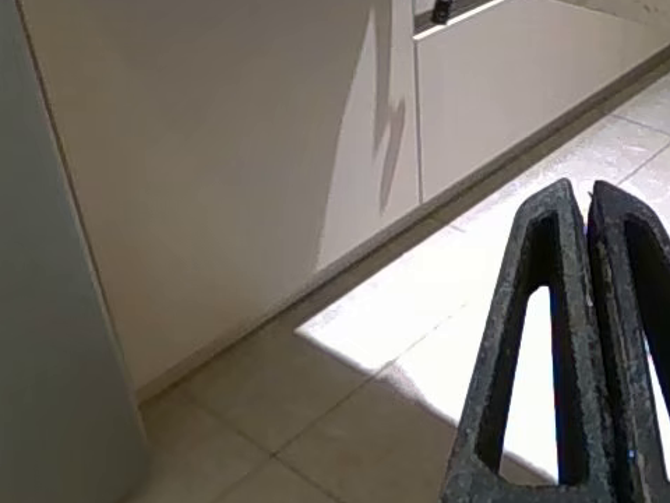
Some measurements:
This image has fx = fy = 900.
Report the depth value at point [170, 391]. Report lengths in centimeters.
The depth is 142.5 cm.
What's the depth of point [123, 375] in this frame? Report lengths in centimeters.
Close to 117.4 cm.
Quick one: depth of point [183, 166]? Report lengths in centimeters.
About 123.0 cm from the camera.
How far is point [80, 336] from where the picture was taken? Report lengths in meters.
Roughly 1.102 m.
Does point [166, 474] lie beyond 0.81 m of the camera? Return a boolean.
true
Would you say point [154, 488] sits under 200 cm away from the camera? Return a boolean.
true
